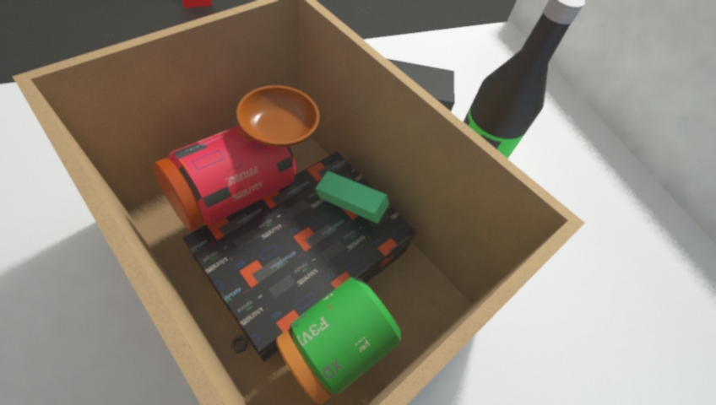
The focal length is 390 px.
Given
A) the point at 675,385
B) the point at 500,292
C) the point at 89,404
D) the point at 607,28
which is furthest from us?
the point at 607,28

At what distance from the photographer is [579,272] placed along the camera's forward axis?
0.546 meters

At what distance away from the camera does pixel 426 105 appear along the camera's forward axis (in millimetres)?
377

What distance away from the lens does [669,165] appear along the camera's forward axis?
0.637 m

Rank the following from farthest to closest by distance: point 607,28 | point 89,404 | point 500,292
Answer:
point 607,28, point 89,404, point 500,292

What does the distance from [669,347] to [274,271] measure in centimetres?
51.6

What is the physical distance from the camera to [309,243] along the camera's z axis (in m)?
0.450

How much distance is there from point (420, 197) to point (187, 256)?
0.302 metres

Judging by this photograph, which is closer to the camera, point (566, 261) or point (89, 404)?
point (89, 404)

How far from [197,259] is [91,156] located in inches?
6.37

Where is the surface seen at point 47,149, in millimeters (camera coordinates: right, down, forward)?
(-445, -76, 552)

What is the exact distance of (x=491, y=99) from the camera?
1.422ft

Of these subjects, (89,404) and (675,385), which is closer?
(89,404)

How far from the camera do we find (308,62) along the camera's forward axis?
1.672 feet

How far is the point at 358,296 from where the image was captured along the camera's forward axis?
1.186ft

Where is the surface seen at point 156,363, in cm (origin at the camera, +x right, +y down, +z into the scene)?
(-22.0, 17.6, 42.1)

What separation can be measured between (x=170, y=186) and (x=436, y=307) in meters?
0.340

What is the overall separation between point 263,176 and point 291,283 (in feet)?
0.395

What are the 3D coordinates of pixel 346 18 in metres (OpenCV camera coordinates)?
(-0.064, -1.024, 2.148)

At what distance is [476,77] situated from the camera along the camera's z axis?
0.759 metres

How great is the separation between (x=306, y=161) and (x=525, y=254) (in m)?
0.345

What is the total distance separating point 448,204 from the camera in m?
0.430
